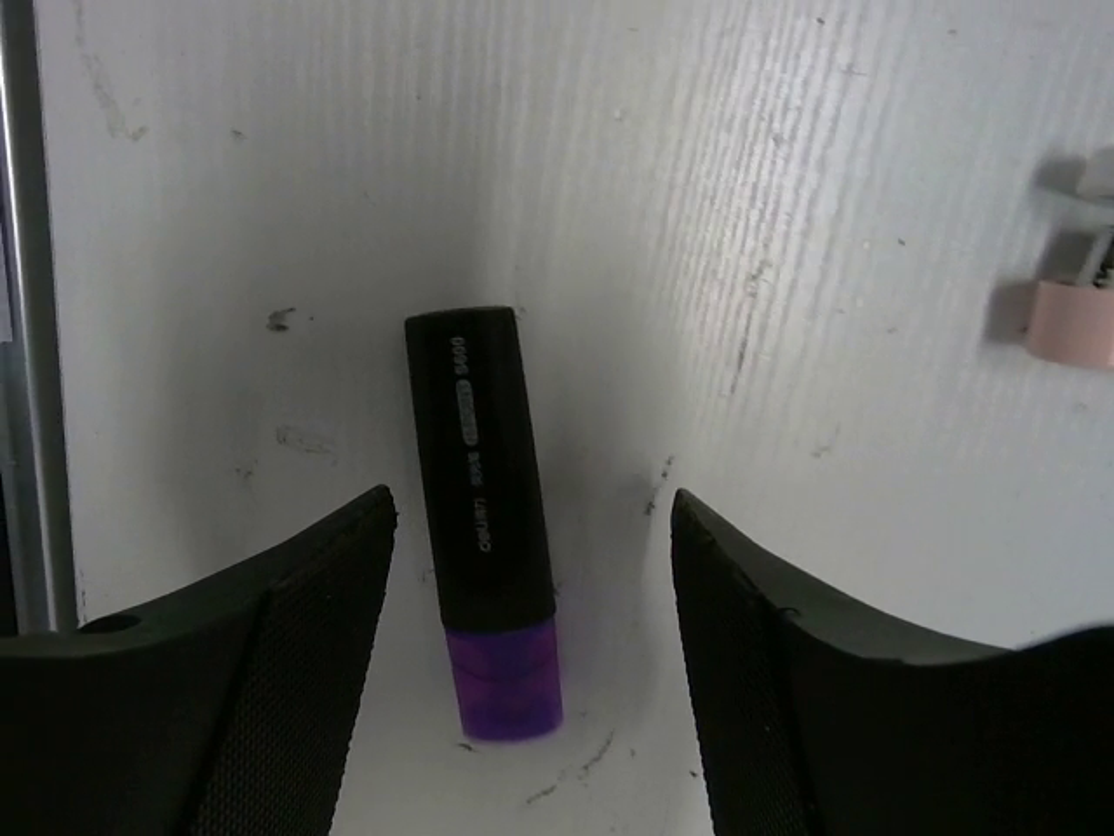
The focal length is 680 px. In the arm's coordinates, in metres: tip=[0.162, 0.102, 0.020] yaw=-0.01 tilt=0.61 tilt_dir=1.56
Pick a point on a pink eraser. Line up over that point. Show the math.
Pink eraser: at (1066, 321)
Spot straight below the gripper: (529, 498)
Gap right in the picture ~ 0.107 m
Gap up in the picture ~ 0.042 m
Picture right, in the arm's axes = (cos(yaw), sin(yaw)) = (cos(-0.01), sin(-0.01)) = (1.000, -0.010)
Picture up, in the arm's axes = (-sin(yaw), cos(yaw)) = (0.010, 1.000)
Move = gap right * picture right + gap up * picture up = 0.107 * (1.000, -0.010) + 0.042 * (0.010, 1.000) = (0.107, 0.041) m
Goal = tip + move = (0.162, 0.102) + (0.107, 0.041) = (0.269, 0.143) m
Length of the move = sqrt(0.107**2 + 0.041**2) = 0.115 m
Already lined up (within 0.02 m)? 0.115 >= 0.02, so no
